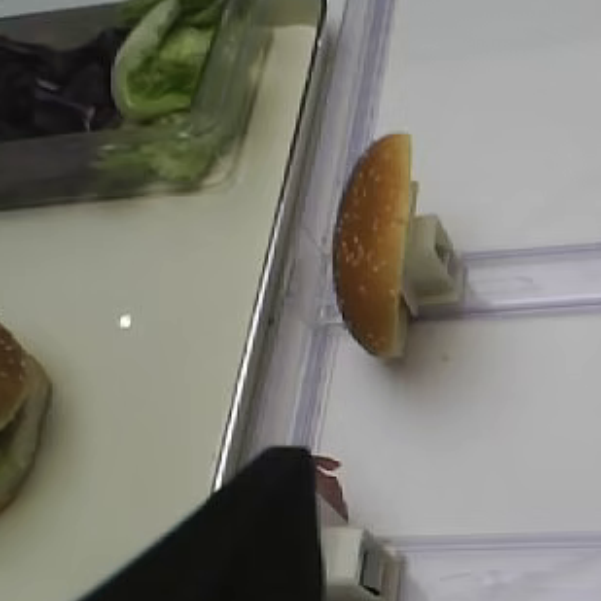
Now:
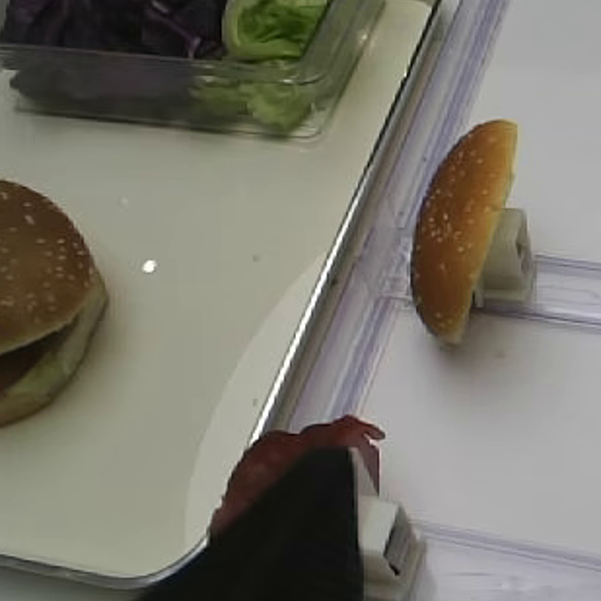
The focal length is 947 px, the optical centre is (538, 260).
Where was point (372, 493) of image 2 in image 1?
[339, 523]
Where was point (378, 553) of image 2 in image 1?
[349, 579]
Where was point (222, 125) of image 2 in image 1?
[131, 189]
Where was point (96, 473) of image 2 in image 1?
[71, 559]
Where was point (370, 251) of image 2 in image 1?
[298, 284]
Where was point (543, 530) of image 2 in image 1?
[515, 519]
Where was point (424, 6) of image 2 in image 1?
[310, 29]
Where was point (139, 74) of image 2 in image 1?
[36, 158]
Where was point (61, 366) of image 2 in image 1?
[15, 462]
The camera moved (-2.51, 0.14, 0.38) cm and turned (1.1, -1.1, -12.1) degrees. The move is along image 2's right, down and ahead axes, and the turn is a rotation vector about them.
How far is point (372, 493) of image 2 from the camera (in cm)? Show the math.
Match in image 1: (339, 523)
Lens distortion: small
With the camera's turn undone = (339, 523) rotated by (-1.1, 1.1, 12.1) degrees = (304, 496)
Parallax in x = 304 - 372 = -68 px
Pixels from centre = 304 - 538 = -234 px
Depth = (focal length * move right - pixels from centre * move ahead) / parallax = (947 * (-2.51) - (-234) * 0.38) / (-68) = (-2376.97 - (-88.92)) / (-68) = -2288.05 / (-68) = 33.6 cm
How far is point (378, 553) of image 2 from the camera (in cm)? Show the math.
Match in image 1: (349, 579)
Lens distortion: small
With the camera's turn undone = (349, 579) rotated by (-1.1, 1.1, 12.1) degrees = (302, 553)
Parallax in x = 302 - 378 = -76 px
Pixels from centre = 302 - 538 = -236 px
Depth = (focal length * move right - pixels from centre * move ahead) / parallax = (947 * (-2.51) - (-236) * 0.38) / (-76) = (-2376.97 - (-89.68)) / (-76) = -2287.29 / (-76) = 30.1 cm
